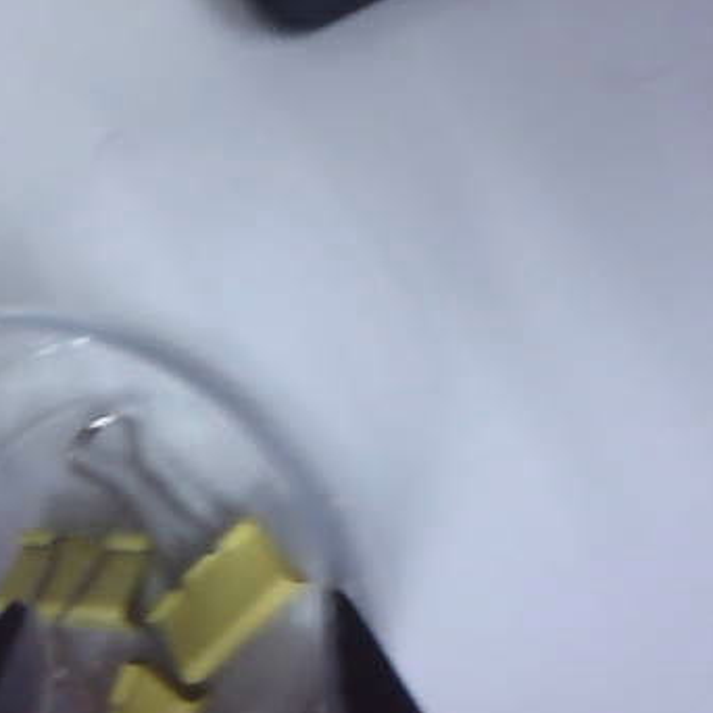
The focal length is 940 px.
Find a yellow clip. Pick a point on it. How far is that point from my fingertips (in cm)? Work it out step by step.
Where the fingertips would meet: at (181, 625), depth: about 9.5 cm
Yellow clip: at (236, 588), depth: about 15.8 cm
Forward = object depth - fingertip depth = 15.8 - 9.5 = 6.3 cm
Right of the fingertips: about 0.3 cm
Down from the fingertips: about 1.9 cm
Straight-line distance = sqrt(forward^2 + right^2 + down^2) = sqrt(6.3^2 + 0.3^2 + 1.9^2) = 6.6 cm
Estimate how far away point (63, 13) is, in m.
0.198
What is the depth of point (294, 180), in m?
0.188
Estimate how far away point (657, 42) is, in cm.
18.5
